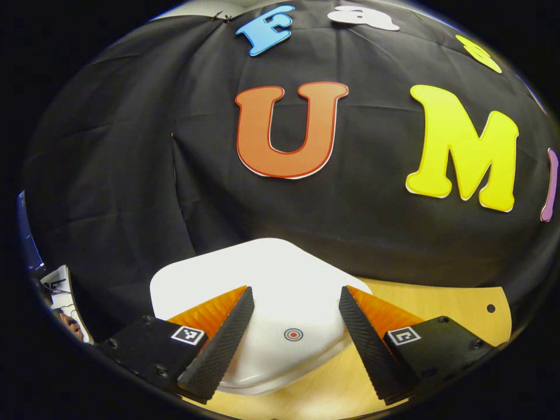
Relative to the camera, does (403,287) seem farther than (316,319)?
Yes

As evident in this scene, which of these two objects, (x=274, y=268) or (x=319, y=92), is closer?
(x=274, y=268)

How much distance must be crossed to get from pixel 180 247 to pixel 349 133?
739mm

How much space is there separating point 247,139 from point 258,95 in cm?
15.3

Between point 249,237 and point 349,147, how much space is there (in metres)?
0.44

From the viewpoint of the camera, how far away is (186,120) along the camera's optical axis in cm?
53.4

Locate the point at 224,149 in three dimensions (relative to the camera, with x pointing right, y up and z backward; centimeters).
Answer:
(-17.5, 21.1, -52.9)

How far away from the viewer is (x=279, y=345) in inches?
4.44

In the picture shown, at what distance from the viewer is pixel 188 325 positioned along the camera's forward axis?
0.08 m

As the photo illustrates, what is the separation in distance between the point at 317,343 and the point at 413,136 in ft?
1.46

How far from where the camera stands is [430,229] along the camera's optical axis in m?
0.34

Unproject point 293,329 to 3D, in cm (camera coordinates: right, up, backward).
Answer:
(0.8, -11.3, -12.6)

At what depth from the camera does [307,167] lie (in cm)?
43.9

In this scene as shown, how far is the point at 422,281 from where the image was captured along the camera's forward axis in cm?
40.4

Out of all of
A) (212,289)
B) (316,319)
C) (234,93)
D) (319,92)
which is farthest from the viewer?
(234,93)

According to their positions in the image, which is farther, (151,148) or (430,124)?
(151,148)

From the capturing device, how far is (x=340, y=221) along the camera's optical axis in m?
0.45

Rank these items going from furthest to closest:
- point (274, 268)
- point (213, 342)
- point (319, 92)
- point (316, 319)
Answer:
1. point (319, 92)
2. point (274, 268)
3. point (316, 319)
4. point (213, 342)

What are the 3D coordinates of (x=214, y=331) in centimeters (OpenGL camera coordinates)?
(-4.0, -7.7, -8.0)

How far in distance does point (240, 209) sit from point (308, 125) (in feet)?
1.15

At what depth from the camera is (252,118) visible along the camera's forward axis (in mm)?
463

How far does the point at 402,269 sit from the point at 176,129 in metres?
0.92

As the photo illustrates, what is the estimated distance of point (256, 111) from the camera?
45.1 centimetres
